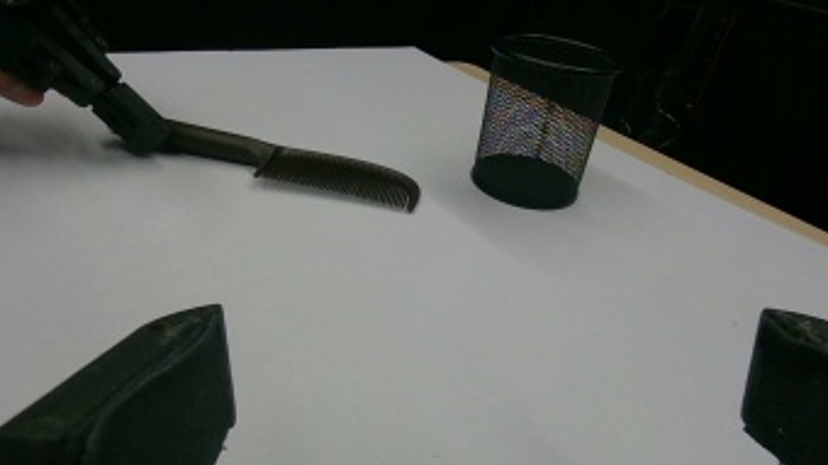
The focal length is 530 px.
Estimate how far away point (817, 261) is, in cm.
37.1
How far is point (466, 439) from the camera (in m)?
0.207
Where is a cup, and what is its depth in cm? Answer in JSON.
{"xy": [541, 122], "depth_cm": 34.1}
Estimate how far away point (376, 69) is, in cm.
60.2
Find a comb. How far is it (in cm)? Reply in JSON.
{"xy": [334, 178], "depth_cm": 35.8}
